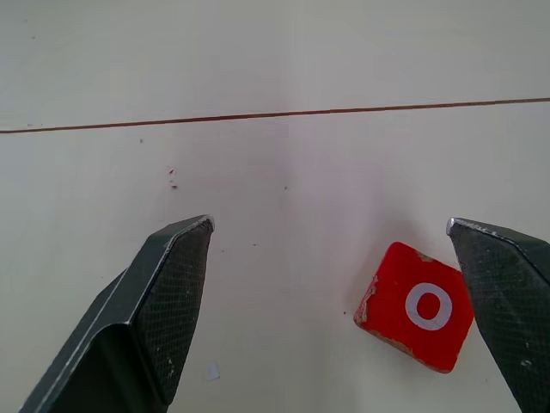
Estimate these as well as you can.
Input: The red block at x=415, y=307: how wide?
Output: 1.2 inches.
